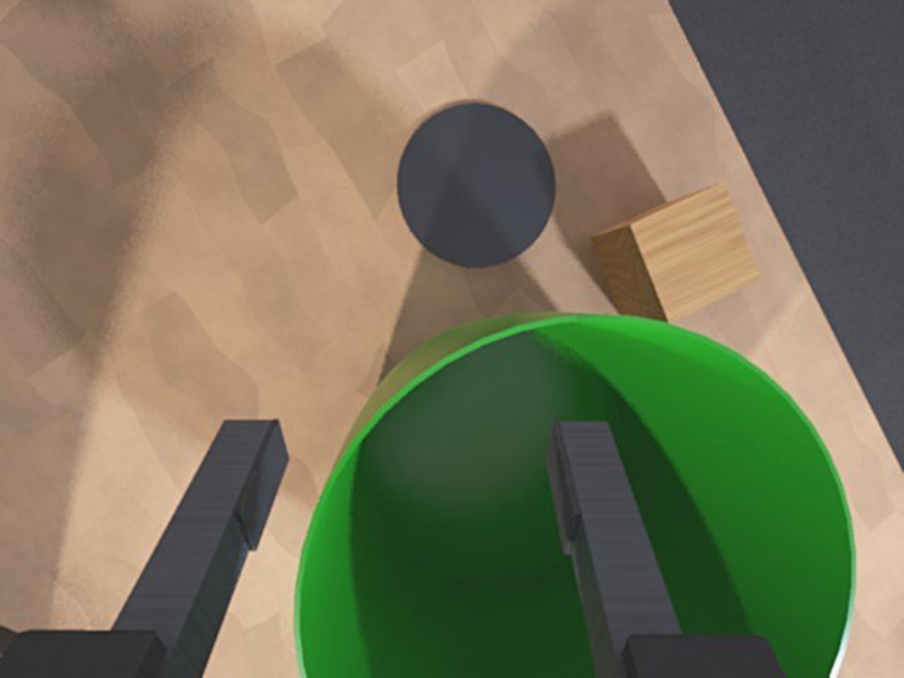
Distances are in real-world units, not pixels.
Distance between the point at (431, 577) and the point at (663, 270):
9.6 inches
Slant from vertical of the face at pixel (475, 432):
90°
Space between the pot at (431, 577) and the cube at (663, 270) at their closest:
1.1 inches
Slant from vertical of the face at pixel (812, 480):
0°
